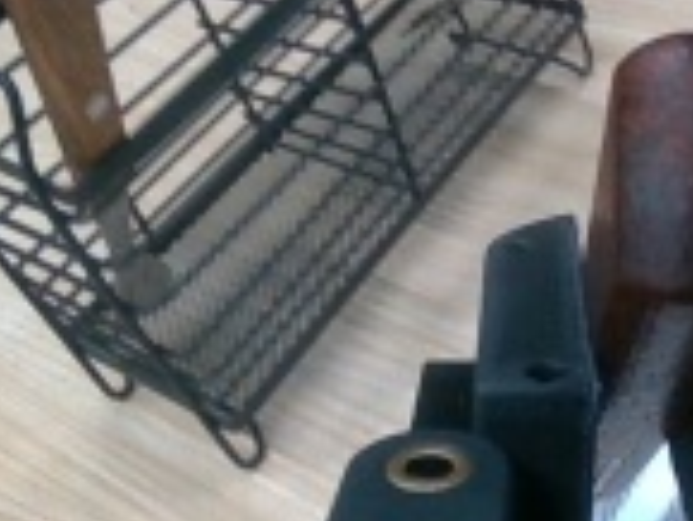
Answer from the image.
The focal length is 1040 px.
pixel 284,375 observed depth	31.6 centimeters
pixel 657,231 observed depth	6.9 centimeters
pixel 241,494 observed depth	32.4 centimeters
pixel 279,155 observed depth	43.3 centimeters
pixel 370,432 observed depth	32.4 centimeters
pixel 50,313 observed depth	34.5 centimeters
